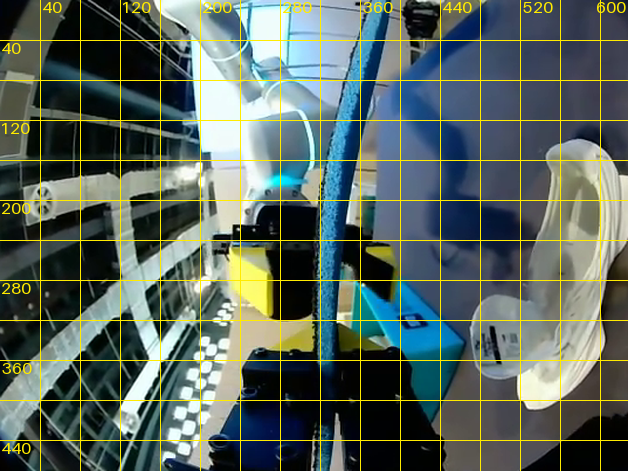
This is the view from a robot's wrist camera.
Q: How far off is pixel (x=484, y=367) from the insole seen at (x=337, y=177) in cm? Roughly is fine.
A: roughly 18 centimeters
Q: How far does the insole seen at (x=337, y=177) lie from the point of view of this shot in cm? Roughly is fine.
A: Depth: 7 centimeters.
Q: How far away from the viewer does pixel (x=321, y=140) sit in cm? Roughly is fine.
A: Looks like 34 centimeters.
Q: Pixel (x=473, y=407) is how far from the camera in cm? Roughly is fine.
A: Pixel (x=473, y=407) sits about 30 centimeters away.
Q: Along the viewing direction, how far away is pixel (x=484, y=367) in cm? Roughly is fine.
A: Pixel (x=484, y=367) sits about 13 centimeters away.
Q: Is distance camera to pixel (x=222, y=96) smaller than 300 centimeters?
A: Yes.
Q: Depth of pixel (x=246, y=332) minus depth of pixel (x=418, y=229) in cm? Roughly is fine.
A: About 196 centimeters.
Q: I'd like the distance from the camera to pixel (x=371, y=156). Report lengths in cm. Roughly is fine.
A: Close to 213 centimeters.
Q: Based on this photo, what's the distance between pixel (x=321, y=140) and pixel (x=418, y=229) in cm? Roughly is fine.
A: Around 39 centimeters, point to point.
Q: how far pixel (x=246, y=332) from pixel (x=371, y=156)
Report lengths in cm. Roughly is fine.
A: Just about 226 centimeters.
